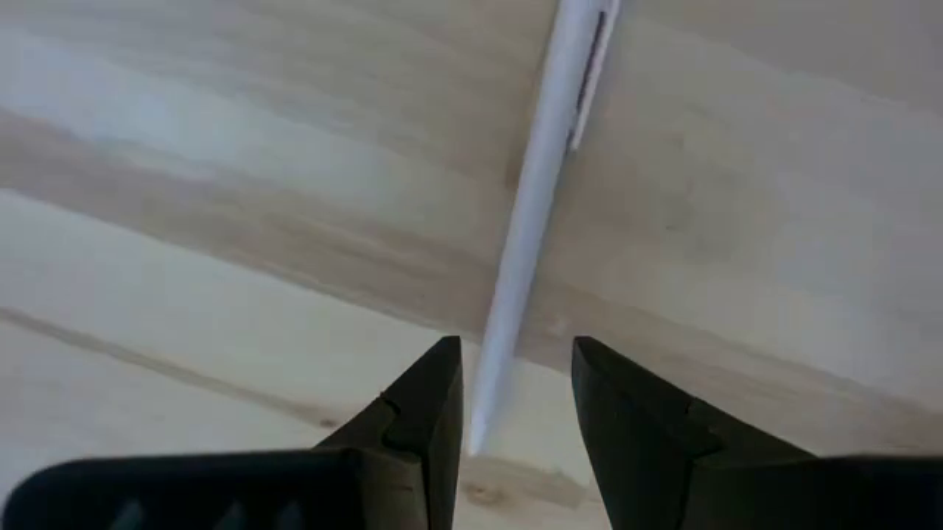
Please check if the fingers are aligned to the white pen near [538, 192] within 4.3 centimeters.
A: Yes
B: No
A: Yes
